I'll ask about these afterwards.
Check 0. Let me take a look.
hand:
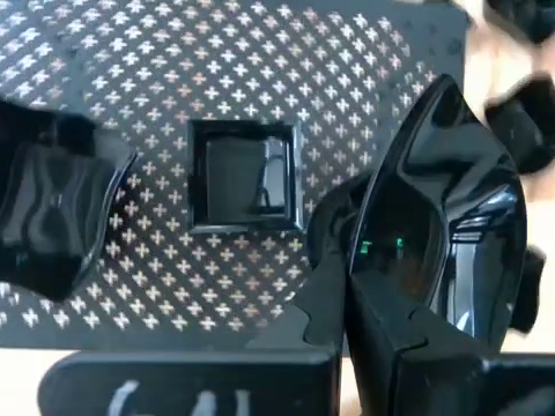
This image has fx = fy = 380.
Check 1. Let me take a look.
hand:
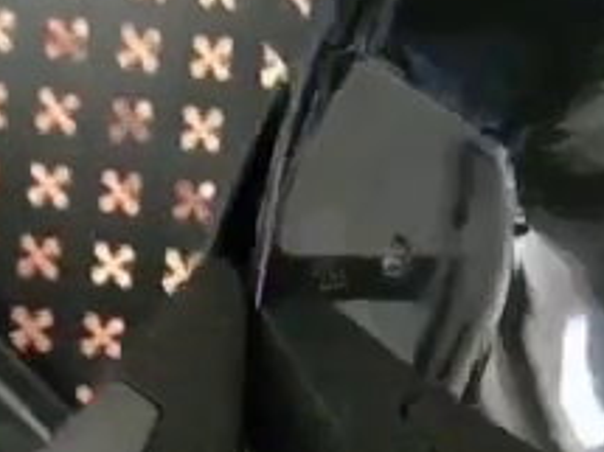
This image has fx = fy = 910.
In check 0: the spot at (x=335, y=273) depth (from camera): 9 cm
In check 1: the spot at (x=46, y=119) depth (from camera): 14 cm
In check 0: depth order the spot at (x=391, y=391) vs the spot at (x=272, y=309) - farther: The spot at (x=272, y=309)
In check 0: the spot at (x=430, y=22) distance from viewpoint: 23 cm
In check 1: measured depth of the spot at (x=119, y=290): 14 cm
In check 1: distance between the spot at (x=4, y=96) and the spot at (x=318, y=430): 8 cm
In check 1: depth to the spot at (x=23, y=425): 13 cm
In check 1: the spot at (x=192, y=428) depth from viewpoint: 7 cm
